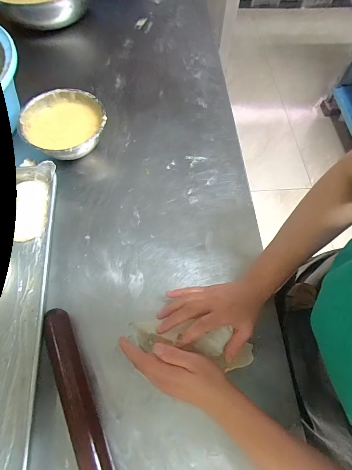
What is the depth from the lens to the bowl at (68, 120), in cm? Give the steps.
Edges: (18, 120), (107, 120)
Physical size across the view ≈ 18.4 cm
Apparent size = 107 - 18 = 89 px
Focal length ≈ 280 px
Distance from the camera = focal length * physical size / apparent size = 280 * 18.4 / 89 = 57.9 cm
